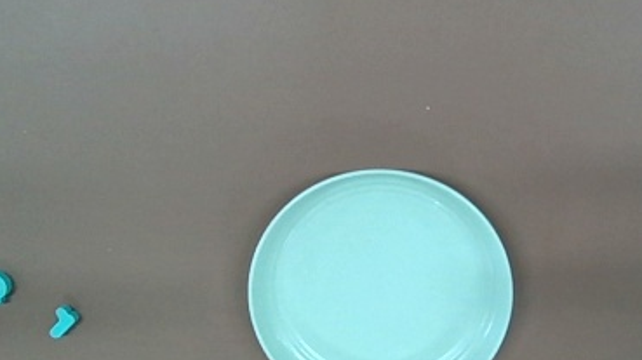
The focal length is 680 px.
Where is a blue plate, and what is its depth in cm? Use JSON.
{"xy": [378, 275], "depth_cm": 52.2}
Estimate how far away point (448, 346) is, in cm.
53.3
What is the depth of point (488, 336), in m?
0.519
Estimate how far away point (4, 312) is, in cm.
53.2
